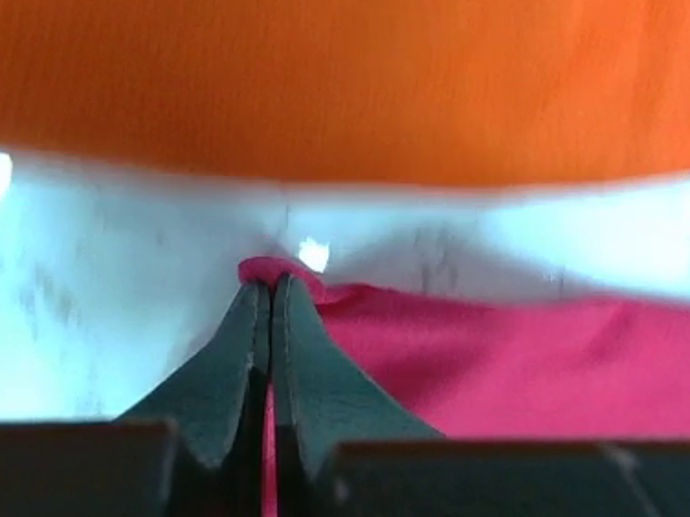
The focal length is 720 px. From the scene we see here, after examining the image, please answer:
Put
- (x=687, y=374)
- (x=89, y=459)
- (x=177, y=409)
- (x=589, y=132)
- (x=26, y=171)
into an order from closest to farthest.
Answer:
(x=89, y=459), (x=177, y=409), (x=26, y=171), (x=589, y=132), (x=687, y=374)

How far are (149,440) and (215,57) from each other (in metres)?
0.103

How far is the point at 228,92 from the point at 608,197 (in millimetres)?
98

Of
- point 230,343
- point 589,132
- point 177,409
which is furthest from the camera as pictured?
point 589,132

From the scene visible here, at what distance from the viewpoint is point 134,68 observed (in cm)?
12.2

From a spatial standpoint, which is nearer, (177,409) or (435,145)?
(177,409)

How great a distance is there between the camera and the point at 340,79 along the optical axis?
0.136 m

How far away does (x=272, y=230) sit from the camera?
15.3 centimetres

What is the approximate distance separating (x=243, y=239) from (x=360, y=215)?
26mm

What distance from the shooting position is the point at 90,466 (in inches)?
1.28

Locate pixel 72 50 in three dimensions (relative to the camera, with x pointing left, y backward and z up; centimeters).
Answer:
(4.6, -11.6, 3.5)

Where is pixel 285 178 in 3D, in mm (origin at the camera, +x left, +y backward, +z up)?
(12, -147, 17)

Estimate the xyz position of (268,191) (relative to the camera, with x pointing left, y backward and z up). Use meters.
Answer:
(0.016, -0.150, 0.014)

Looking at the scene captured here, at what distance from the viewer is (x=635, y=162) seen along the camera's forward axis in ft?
0.549

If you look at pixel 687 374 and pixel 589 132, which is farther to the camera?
pixel 687 374

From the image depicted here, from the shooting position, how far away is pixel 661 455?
35mm

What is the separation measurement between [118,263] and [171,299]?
0.046 ft

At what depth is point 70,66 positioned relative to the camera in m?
0.117

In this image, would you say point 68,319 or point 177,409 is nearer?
point 177,409

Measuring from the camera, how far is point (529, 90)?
0.492 feet

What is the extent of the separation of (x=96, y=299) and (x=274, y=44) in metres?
0.063

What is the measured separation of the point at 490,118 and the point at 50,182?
9.0 centimetres

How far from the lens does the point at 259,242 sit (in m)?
0.153
